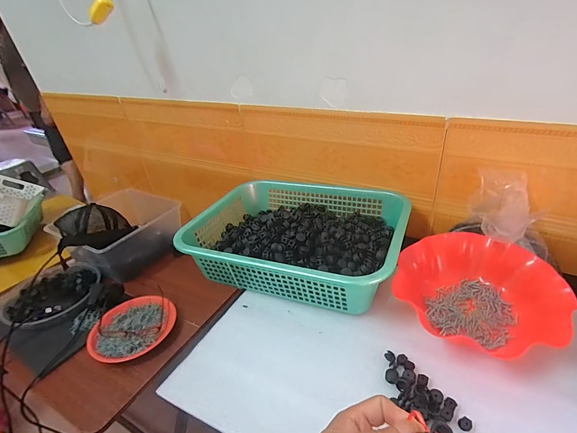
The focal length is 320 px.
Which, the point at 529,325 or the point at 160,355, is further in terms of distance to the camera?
the point at 160,355

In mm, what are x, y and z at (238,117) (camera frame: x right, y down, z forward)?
(-117, -238, 790)

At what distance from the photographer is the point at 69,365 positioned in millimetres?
742

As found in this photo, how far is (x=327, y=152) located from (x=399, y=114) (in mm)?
174

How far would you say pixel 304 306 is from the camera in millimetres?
525

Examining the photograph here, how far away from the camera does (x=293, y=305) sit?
531 millimetres

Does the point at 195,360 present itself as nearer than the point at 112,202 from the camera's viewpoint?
Yes

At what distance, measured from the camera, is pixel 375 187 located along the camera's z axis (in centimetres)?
66.9

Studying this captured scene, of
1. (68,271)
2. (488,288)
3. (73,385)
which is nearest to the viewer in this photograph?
(488,288)

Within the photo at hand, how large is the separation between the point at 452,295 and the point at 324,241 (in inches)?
8.89

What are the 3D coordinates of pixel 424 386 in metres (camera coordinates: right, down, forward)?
(0.170, 0.211, 0.382)

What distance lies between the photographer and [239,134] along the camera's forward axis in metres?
0.822

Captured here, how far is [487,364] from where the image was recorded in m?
0.400

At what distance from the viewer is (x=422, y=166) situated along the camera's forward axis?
0.599 meters

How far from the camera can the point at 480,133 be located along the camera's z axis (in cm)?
52.4

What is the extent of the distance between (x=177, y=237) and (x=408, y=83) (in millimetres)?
500

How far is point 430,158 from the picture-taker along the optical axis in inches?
22.99

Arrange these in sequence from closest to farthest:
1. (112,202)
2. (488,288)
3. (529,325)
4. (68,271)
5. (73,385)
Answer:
(529,325), (488,288), (73,385), (68,271), (112,202)

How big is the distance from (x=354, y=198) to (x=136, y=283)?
27.22 inches

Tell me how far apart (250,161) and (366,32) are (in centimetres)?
39.5

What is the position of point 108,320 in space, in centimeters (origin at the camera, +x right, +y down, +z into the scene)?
(-44.5, 26.0, 81.3)

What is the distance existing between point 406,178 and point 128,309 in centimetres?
74.9

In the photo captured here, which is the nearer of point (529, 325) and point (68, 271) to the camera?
point (529, 325)
